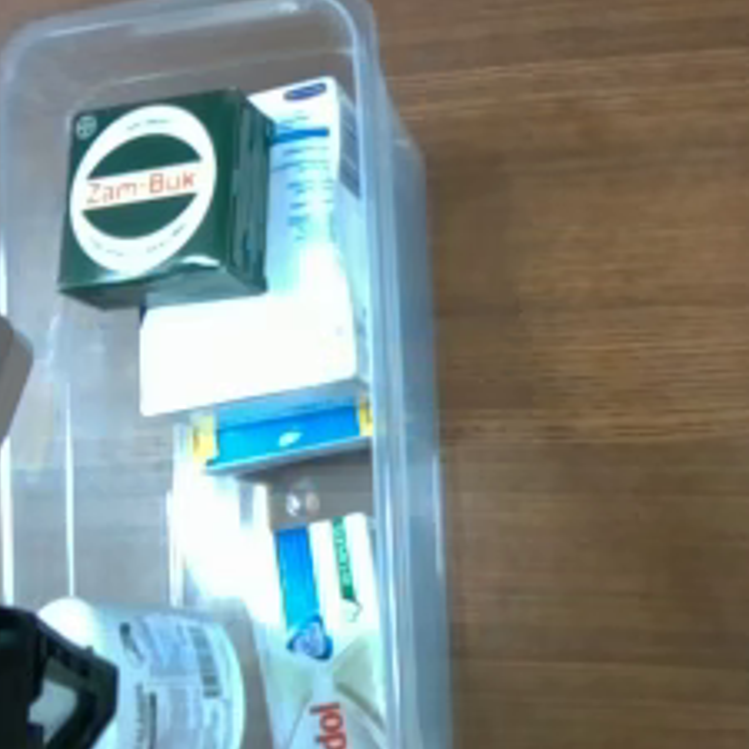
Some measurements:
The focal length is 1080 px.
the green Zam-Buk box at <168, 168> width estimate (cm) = 6.5
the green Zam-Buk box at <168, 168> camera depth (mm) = 344
